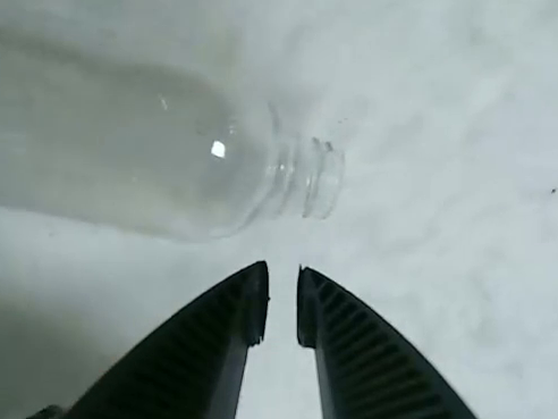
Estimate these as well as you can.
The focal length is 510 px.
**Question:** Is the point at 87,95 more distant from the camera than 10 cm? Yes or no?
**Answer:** yes

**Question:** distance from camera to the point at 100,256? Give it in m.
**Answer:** 0.167 m

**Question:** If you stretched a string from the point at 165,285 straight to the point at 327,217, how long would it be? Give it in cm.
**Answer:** 5.8 cm

